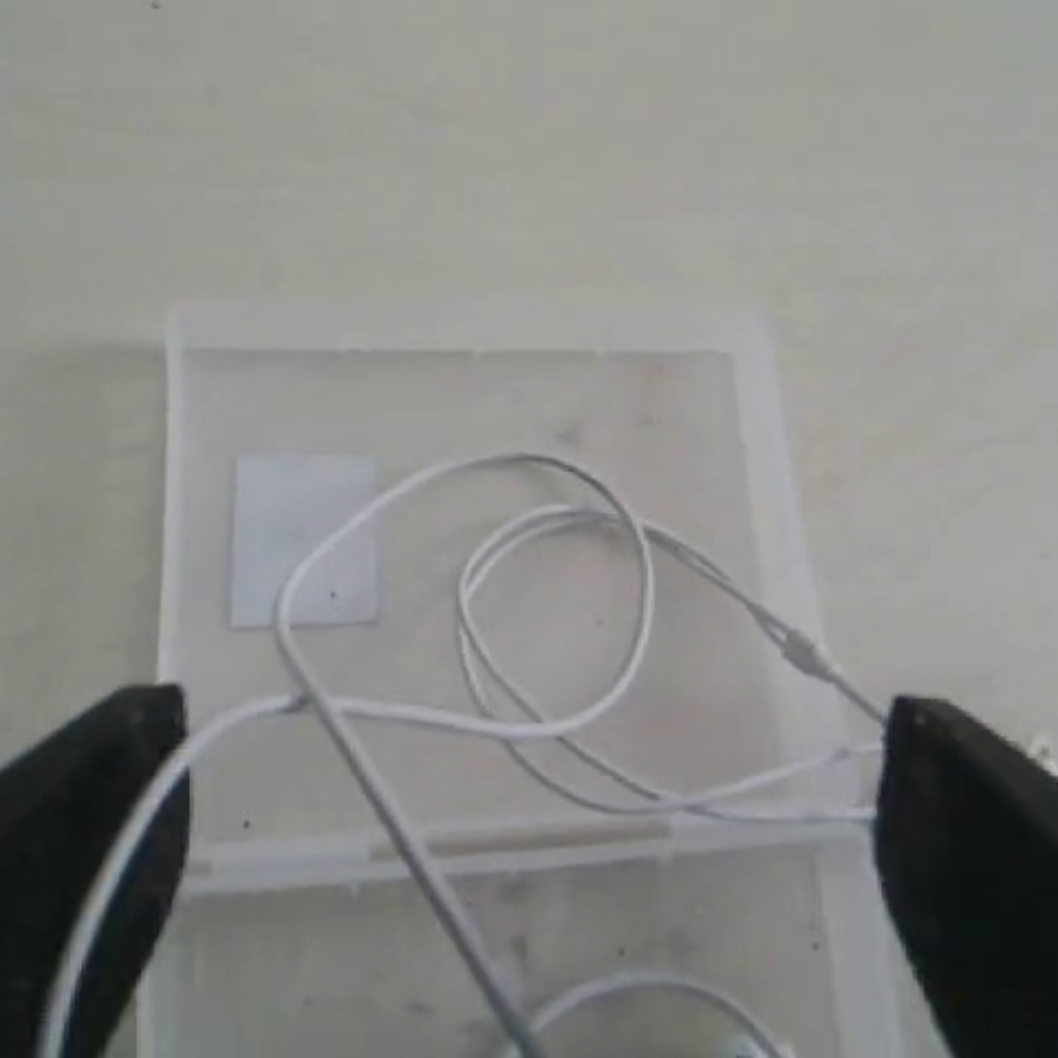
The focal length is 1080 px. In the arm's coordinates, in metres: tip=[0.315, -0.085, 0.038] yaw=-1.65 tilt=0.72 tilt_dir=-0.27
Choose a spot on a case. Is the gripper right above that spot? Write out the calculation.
Case: pixel (501, 375)
Spot straight below the gripper: (481, 802)
Error right in the image ≈ 0.003 m
Error up in the image ≈ 0.080 m
Image right, in the arm's axes = (cos(yaw), sin(yaw)) = (cos(-1.65), sin(-1.65)) = (-0.079, -0.997)
Image up, in the arm's axes = (-sin(yaw), cos(yaw)) = (0.997, -0.079)
Move = error right * image right + error up * image up = 0.003 * (-0.079, -0.997) + 0.080 * (0.997, -0.079) = (0.080, -0.009) m
Target = tip + move = (0.315, -0.085) + (0.080, -0.009) = (0.395, -0.094) m
Distance to move = sqrt(0.080^2 + (-0.009)^2) = 0.081 m
Lined up (within 0.02 m)? 0.081 >= 0.02, so no
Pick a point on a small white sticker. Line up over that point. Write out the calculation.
Small white sticker: pixel (303, 541)
Spot straight below the gripper: (481, 802)
Error right in the image ≈ -0.033 m
Error up in the image ≈ 0.045 m
Image right, in the arm's axes = (cos(yaw), sin(yaw)) = (cos(-1.65), sin(-1.65)) = (-0.079, -0.997)
Image up, in the arm's axes = (-sin(yaw), cos(yaw)) = (0.997, -0.079)
Move = error right * image right + error up * image up = -0.033 * (-0.079, -0.997) + 0.045 * (0.997, -0.079) = (0.047, 0.029) m
Target = tip + move = (0.315, -0.085) + (0.047, 0.029) = (0.362, -0.056) m
Distance to move = sqrt(0.047^2 + 0.029^2) = 0.055 m
Lined up before moving (within 0.02 m)? 0.055 >= 0.02, so no
